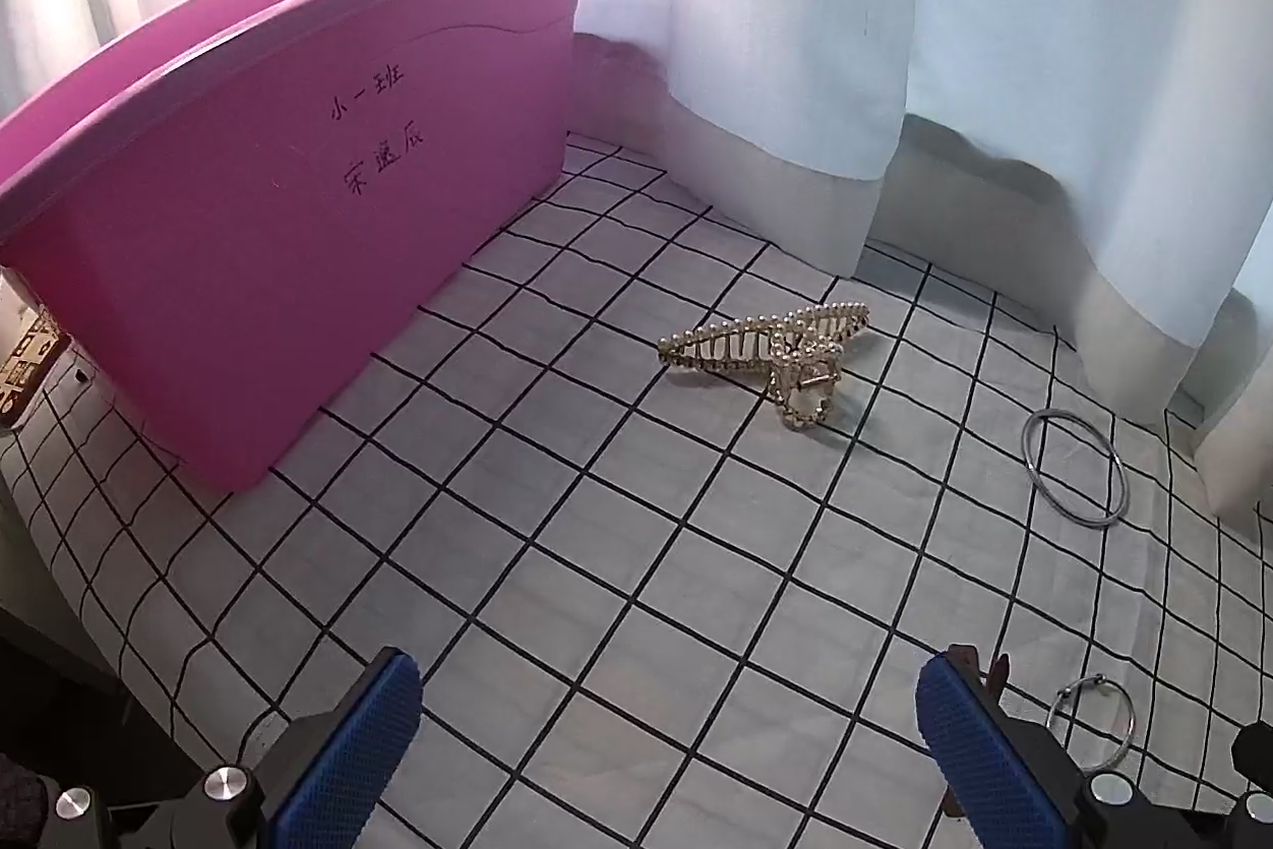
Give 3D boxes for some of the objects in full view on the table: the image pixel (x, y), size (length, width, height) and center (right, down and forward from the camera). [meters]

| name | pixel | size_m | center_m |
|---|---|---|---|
| brown hair clip | [799, 353] | [0.113, 0.057, 0.035] | [0.072, -0.035, 0.285] |

